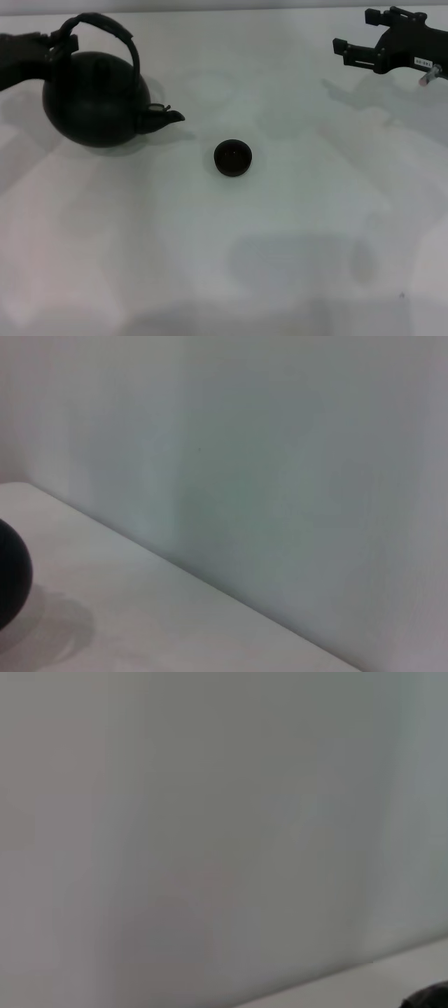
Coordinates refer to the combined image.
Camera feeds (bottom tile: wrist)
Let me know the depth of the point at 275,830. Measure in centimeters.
43.8 centimetres
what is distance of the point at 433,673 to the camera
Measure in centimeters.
47.5 centimetres
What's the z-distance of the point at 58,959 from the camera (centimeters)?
35.9 centimetres
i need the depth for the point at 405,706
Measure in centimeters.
47.1 centimetres
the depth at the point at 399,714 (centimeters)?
47.1 centimetres
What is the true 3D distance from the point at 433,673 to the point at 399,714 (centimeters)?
4.7 centimetres
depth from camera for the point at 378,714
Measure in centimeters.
45.6 centimetres
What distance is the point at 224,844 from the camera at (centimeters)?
41.1 centimetres
